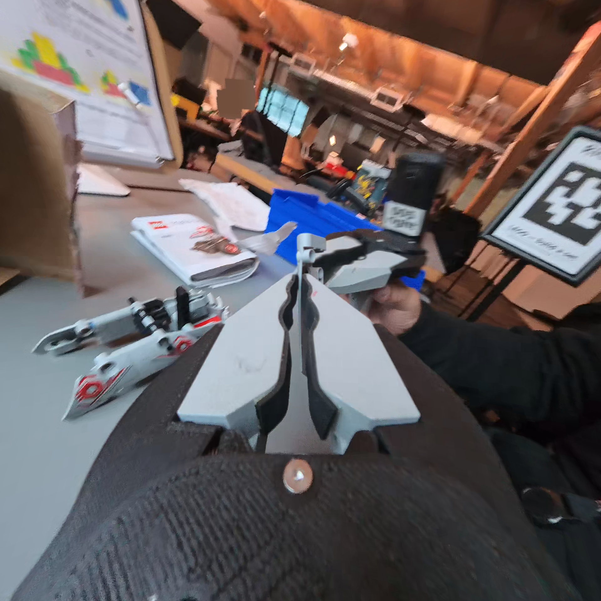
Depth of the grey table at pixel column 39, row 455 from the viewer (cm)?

12.3 cm.

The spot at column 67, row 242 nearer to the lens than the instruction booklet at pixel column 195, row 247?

Yes.

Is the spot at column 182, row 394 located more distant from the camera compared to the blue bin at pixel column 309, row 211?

No.

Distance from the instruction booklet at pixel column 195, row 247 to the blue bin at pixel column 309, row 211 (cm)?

18.8 cm.

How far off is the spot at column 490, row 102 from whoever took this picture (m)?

4.671 m.

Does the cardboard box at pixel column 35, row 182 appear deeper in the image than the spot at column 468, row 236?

No.

